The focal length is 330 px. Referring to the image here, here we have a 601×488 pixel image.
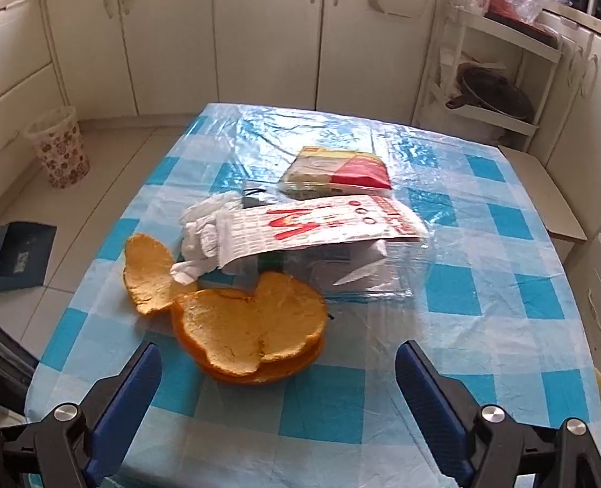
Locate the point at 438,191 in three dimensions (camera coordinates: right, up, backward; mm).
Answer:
(167, 63, -373)

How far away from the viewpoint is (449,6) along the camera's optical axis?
72.3 centimetres

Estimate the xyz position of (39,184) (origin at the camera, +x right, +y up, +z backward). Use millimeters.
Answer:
(-1011, 245, -985)

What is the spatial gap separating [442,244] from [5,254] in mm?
1109

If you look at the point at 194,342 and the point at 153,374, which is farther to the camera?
the point at 194,342

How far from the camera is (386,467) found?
6.73 inches

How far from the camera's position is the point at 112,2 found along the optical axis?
818 millimetres

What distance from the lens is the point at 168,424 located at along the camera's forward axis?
0.585ft

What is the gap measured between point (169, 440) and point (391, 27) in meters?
1.161

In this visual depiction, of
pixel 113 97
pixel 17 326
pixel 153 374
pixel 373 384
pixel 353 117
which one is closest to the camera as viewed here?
pixel 153 374

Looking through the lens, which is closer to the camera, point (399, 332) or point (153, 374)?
point (153, 374)

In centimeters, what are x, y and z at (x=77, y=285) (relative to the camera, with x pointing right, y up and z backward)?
(-58.3, -10.5, -72.2)

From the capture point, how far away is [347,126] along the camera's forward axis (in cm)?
45.7

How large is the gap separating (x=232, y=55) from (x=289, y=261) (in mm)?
1056

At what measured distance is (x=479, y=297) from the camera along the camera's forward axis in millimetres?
271

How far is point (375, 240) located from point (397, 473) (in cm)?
15.5

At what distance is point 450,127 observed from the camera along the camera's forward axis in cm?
93.3

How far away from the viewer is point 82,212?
906mm

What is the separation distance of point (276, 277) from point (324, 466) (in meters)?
0.132

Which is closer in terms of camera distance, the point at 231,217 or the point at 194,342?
the point at 194,342

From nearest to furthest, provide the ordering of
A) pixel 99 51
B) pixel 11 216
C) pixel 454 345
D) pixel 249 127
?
pixel 454 345, pixel 249 127, pixel 11 216, pixel 99 51

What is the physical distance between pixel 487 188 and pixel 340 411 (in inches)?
13.73

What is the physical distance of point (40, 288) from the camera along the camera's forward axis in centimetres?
69.8
